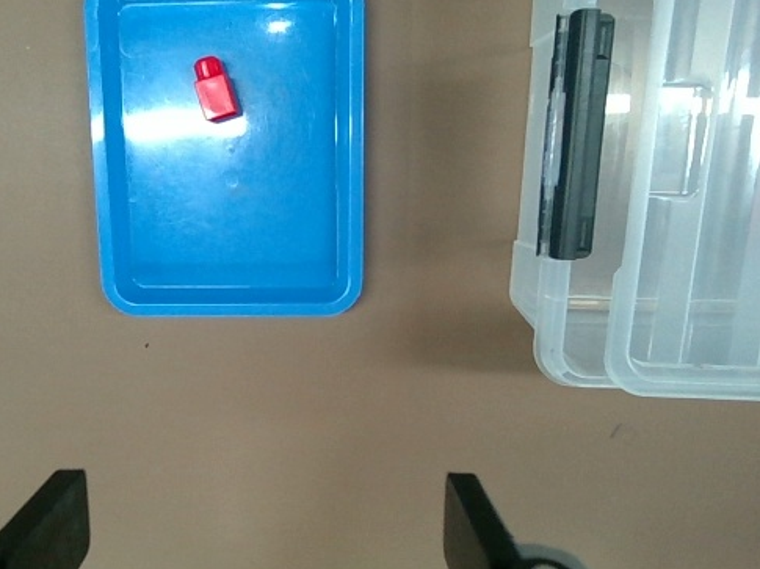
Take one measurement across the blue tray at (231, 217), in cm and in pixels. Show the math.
Physical size ≈ 26.3 cm
Opposite edges: (93, 140), (362, 140)
Size in the image = 362 − 93 = 269 px
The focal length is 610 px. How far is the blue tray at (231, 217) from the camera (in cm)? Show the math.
Depth = focal length × physical size / size in the image = 610 × 26.3 / 269 = 59.6 cm
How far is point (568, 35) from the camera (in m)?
0.431
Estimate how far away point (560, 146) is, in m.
0.445
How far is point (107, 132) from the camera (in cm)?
59.4
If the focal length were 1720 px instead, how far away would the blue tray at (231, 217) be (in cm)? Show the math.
Depth = focal length × physical size / size in the image = 1720 × 26.3 / 269 = 168.2 cm
